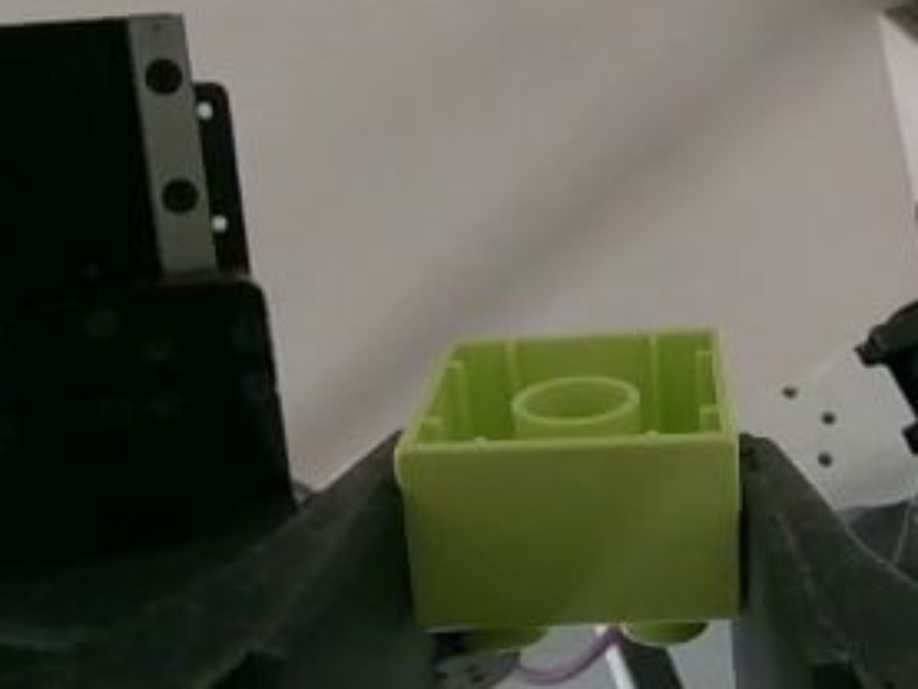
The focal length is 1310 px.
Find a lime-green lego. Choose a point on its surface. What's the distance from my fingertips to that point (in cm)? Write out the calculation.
Where the fingertips would meet: pixel (584, 456), depth: about 14.9 cm
Lime-green lego: pixel (565, 465), depth: about 12.5 cm
Ahead = object depth - fingertip depth = 12.5 - 14.9 = -2.4 cm
Right of the fingertips: about -0.1 cm
Down from the fingertips: about -0.2 cm
Straight-line distance = sqrt(ahead^2 + right^2 + down^2) = sqrt((-2.4)^2 + (-0.1)^2 + (-0.2)^2) = 2.4 cm
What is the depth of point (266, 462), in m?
0.229
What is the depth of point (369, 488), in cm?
12.0
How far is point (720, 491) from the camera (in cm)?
12.5
